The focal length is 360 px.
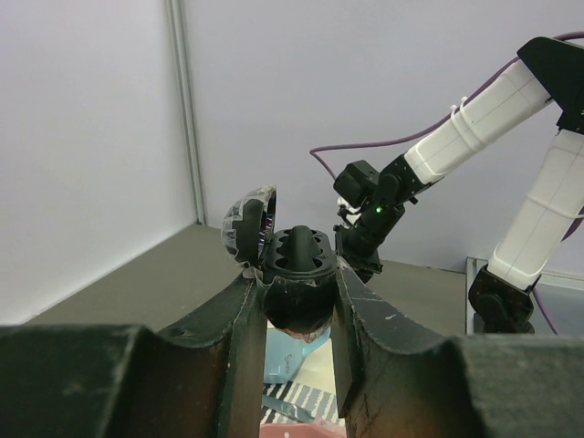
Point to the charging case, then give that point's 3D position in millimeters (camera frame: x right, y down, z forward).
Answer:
(298,265), at (1, 14, 112)

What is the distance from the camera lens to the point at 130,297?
689 millimetres

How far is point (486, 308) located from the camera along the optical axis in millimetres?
465

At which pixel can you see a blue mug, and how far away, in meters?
(285, 354), 0.463 meters

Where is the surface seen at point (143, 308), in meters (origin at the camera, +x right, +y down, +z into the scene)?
(-0.283, 0.166, 0.657)

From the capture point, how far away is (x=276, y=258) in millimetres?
122

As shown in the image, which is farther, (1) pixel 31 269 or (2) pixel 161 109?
(2) pixel 161 109

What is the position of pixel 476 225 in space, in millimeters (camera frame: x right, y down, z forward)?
(392, 14, 772)

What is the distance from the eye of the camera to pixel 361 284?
0.110 meters

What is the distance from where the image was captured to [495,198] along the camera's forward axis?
0.737 metres

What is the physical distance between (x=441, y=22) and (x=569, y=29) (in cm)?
20.6

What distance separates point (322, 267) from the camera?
0.378ft

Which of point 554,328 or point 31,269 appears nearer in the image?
point 554,328

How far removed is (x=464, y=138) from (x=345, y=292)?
0.412 m

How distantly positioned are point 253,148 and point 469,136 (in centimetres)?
58.7

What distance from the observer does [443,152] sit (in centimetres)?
46.7

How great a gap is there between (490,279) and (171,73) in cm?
84.0

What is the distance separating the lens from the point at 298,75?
2.637ft
